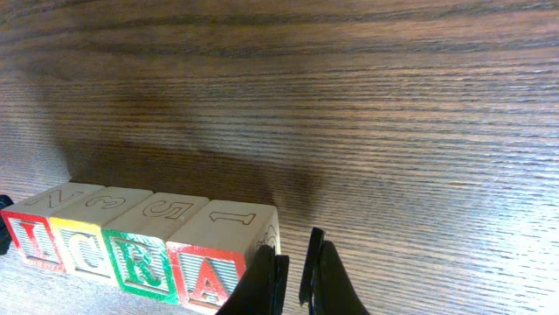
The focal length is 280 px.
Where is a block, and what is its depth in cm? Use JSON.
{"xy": [136, 234], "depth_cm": 10.0}
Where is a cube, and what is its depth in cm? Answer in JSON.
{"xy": [26, 215], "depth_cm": 12.0}
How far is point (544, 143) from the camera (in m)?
0.077
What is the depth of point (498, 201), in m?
0.085
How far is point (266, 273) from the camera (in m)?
0.070
